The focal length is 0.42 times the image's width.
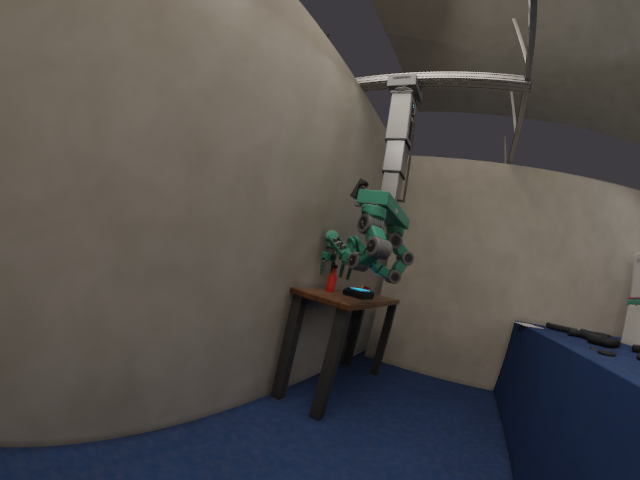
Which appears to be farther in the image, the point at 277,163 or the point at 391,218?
the point at 391,218

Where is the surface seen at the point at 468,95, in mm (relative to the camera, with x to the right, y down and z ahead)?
(1843, -1793, 2625)

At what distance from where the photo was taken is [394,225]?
5.921 feet

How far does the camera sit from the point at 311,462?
3.067ft

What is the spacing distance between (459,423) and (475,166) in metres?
2.522

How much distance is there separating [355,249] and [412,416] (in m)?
1.269

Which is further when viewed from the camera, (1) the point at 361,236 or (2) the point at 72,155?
(1) the point at 361,236

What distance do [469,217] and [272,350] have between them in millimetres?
2304

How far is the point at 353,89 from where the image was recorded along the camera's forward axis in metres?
1.857

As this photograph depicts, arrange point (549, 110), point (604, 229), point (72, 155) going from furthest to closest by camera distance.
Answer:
1. point (549, 110)
2. point (604, 229)
3. point (72, 155)

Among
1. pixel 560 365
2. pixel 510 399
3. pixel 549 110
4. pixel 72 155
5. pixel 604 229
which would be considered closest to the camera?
pixel 72 155

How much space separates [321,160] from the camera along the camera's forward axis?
1.643m

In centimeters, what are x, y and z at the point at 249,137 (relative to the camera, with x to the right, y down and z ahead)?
(-32.0, -46.5, 112.4)

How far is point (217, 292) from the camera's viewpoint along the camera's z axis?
43.66 inches

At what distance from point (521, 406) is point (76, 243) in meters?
2.361

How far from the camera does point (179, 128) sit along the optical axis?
82.8cm

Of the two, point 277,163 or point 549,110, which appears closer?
point 277,163

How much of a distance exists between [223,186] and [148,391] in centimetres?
93.0

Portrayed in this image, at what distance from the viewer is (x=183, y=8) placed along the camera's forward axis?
2.173 feet

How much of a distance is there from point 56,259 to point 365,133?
222.0 cm

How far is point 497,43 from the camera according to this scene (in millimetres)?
1681

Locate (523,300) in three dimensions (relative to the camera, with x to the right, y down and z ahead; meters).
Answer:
(2.019, 0.600, 2.071)

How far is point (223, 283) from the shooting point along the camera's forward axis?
1.133m
